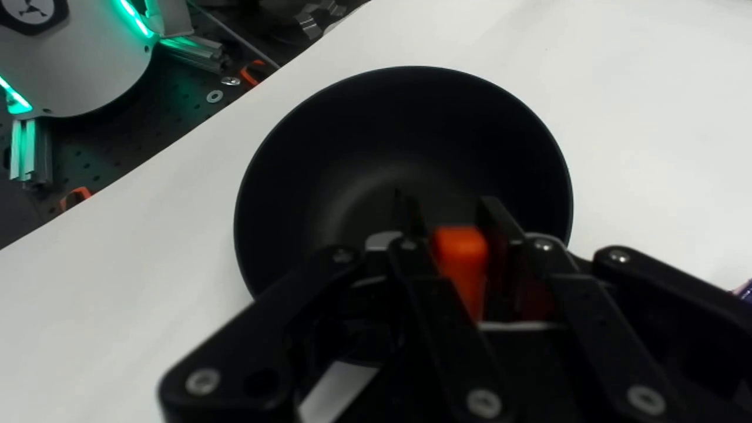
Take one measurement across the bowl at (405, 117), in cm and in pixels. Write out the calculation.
Physical span ≈ 18.3 cm
Edges: (237, 196), (556, 142)
Span in the image = √((556 - 237)² + (196 - 142)²) = 324 px
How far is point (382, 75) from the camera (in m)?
0.275
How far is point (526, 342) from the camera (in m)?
0.089
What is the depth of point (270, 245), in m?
0.261
